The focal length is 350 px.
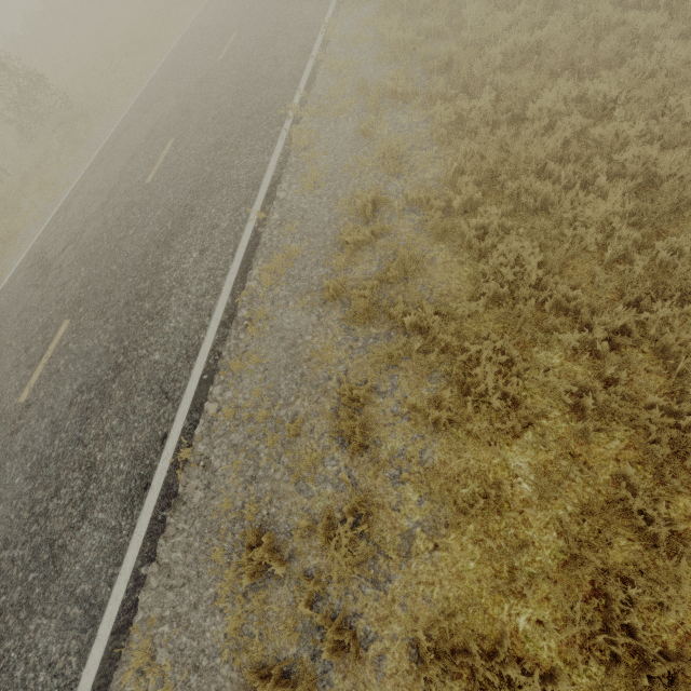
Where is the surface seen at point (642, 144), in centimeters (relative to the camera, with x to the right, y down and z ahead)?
(441, -298, 512)

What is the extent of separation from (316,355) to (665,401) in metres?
4.15

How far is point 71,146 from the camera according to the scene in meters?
12.6

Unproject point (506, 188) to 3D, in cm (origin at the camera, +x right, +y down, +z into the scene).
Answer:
(260, -253, 556)

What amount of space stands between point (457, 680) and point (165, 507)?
392 centimetres

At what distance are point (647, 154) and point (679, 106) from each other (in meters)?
1.53

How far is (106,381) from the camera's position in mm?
5961

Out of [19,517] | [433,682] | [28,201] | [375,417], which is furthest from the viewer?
[28,201]

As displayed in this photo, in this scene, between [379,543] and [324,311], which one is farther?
[324,311]

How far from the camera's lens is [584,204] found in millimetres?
4973

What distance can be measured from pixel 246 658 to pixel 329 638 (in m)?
1.09

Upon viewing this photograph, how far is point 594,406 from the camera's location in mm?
3717

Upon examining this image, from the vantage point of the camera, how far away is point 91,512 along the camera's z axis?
488 centimetres

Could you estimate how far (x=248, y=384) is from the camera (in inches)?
210

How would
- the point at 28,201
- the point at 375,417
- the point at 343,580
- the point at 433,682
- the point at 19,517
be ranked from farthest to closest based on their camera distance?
the point at 28,201, the point at 19,517, the point at 375,417, the point at 343,580, the point at 433,682

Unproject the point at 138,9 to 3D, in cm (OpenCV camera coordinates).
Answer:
(-1047, -1704, 1750)

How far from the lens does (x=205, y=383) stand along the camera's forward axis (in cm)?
549

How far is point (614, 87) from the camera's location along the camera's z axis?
564 cm

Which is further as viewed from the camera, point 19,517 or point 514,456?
point 19,517

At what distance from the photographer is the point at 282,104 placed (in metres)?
8.83

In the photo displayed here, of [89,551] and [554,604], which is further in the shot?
[89,551]

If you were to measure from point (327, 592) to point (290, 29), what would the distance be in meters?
14.5

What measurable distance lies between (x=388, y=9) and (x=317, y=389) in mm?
10226
